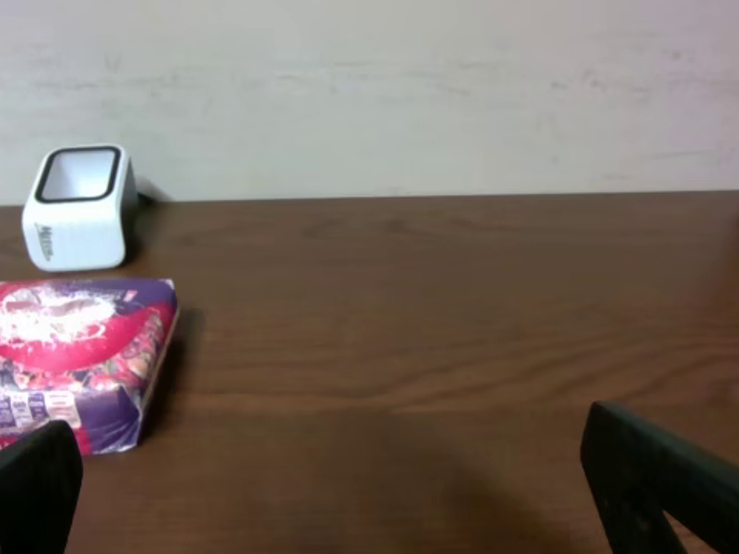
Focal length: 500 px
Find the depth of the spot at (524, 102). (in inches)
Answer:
22.9
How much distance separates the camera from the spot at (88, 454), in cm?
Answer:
27.8
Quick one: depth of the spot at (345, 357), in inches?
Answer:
14.3
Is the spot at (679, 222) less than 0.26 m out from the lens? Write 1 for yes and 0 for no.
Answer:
0
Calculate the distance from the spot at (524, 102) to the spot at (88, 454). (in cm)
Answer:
54.5
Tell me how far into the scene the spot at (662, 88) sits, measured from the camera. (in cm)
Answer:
59.1
